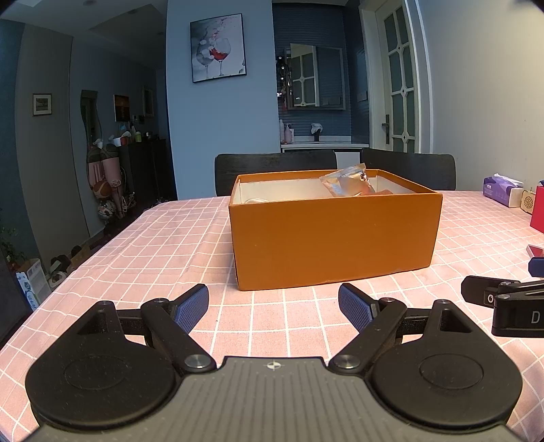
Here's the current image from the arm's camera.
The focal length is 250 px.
1. How far does the camera sit from the point at (302, 61)?
1. 4.62 metres
2. 2.13 metres
2. 2.13 metres
2. Give me the depth of the point at (463, 176).
1. 0.50 metres
2. 0.93 metres
3. 1.74 metres
2. 0.93 metres
3. Which is closer to the camera if you compare the point at (337, 126) and the point at (181, 164)?
1. the point at (337, 126)
2. the point at (181, 164)
2. the point at (181, 164)
